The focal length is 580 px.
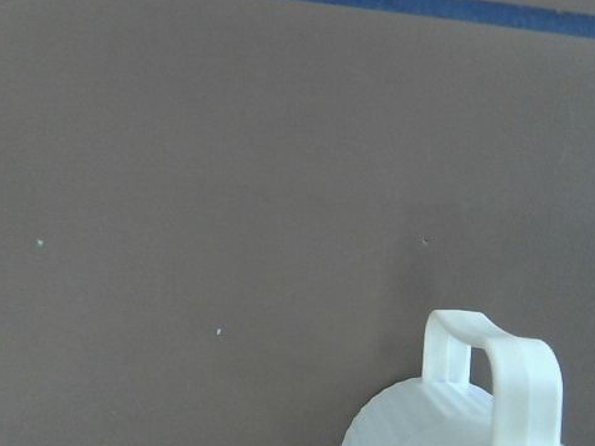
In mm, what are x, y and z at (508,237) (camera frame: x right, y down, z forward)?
(87, 6, 235)

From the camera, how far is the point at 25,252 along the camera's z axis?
0.23 m

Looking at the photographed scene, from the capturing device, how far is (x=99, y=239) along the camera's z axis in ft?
0.75

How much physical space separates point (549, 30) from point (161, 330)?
0.654ft

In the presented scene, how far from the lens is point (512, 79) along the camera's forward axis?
0.24 m

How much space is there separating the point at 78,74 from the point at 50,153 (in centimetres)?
3.3

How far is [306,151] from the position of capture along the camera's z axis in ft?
0.76

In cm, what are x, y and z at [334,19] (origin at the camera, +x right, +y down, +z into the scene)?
(1.5, -8.2, 23.4)

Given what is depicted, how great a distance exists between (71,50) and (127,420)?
14.7cm

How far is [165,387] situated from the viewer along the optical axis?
22.8 cm

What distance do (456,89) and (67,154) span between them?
0.16 meters

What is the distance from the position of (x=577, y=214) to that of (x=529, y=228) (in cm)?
2.1

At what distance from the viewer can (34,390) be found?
0.739 feet

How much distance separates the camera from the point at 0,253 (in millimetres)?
226

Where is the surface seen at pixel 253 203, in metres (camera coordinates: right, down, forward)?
(-0.018, -0.008, 0.231)

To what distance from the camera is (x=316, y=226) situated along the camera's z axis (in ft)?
0.76

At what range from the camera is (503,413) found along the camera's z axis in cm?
15.8

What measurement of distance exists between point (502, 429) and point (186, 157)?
0.489 ft
